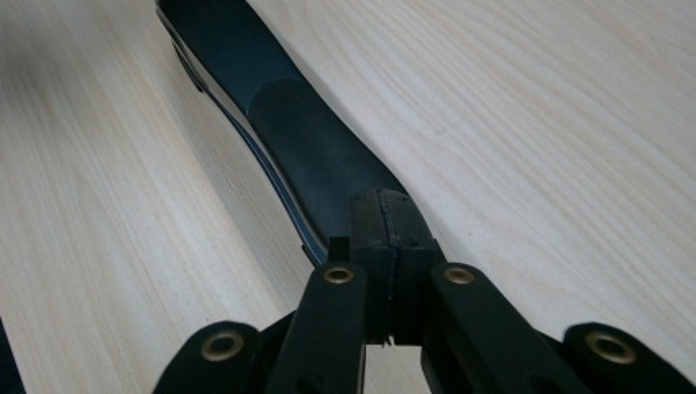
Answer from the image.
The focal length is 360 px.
1. Depth to pixel column 626, row 46, please. (in inches) Just the number.
9.4
2. how far away is pixel column 557, row 251 from the camera in this shot
(in inches) Just the number.
7.7
3. In this photo, does pixel column 54, row 268 lie less than 5 inches from the point the shot was taken from?
No
4. Are the camera and pixel column 448, row 74 separated by more than 4 inches?
Yes
5. So how far is pixel column 448, row 74 from pixel column 54, row 268? (in inches) Just the number.
10.7
6. Camera-to-pixel column 585, row 238 range? (in inches) Just the number.
7.8
